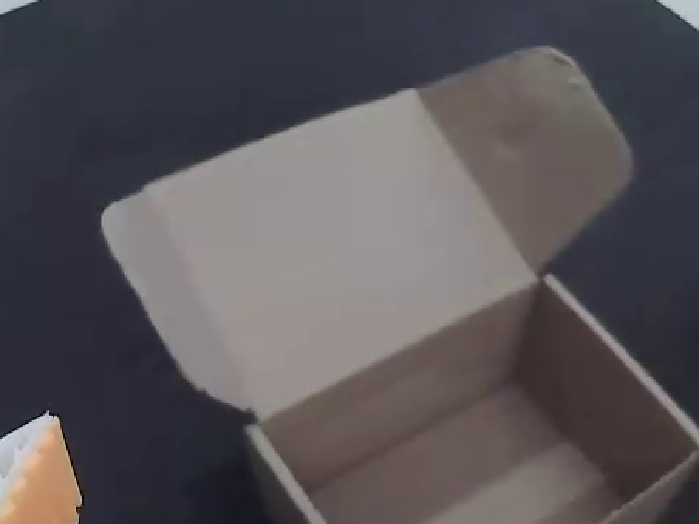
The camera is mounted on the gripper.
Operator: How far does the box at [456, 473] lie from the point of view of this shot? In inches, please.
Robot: 17.7
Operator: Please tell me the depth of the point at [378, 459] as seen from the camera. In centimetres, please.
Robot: 45.8
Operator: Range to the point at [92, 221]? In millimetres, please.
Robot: 595
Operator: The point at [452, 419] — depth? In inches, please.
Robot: 18.7
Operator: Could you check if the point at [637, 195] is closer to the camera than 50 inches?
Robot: Yes
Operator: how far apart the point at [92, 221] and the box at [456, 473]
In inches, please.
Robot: 12.6
